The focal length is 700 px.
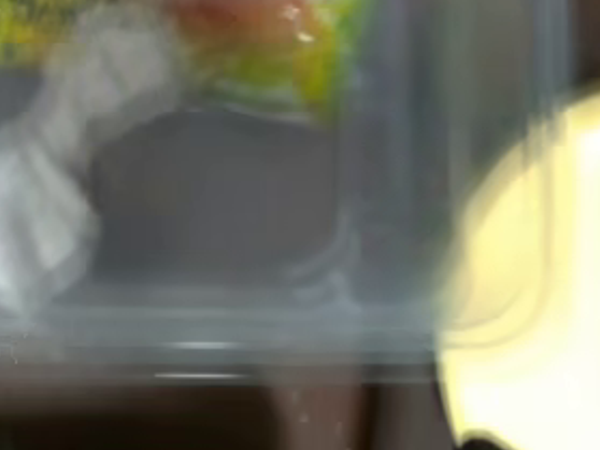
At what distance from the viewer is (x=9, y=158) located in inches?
8.29

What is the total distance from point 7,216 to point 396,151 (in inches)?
5.46

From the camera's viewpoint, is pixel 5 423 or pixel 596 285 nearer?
pixel 5 423

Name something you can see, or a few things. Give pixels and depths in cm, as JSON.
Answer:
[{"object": "wrapper", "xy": [162, 9], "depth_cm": 23.0}]

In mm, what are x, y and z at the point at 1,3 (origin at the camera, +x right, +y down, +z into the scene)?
(-96, -71, 215)

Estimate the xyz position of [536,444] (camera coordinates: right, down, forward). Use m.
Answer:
(0.087, 0.082, 0.269)

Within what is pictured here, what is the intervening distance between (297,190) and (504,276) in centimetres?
8.6

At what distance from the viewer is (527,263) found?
27.3 cm

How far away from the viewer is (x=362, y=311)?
25.7 centimetres

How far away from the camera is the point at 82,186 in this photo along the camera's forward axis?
0.226 m

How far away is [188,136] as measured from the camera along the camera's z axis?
9.60 inches

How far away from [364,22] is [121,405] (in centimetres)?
16.3

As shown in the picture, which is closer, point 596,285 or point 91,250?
point 91,250

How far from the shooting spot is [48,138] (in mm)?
219

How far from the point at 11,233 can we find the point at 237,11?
0.108 metres

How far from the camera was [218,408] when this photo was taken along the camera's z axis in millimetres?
243

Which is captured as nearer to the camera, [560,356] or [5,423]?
[5,423]

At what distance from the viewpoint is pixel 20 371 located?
22.7cm
